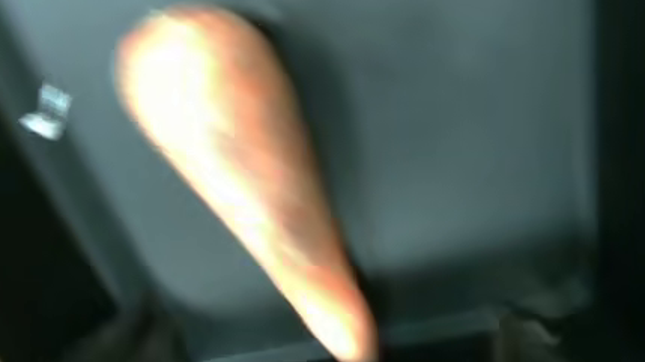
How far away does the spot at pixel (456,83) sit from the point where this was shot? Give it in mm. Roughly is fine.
133 millimetres.

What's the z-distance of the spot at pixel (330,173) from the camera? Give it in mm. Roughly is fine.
148 millimetres.

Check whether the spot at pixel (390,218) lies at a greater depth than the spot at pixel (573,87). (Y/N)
Y.

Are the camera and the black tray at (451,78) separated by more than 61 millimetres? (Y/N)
Y.

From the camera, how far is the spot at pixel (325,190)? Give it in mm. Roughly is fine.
149 millimetres.

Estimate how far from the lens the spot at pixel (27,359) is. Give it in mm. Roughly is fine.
136 millimetres.

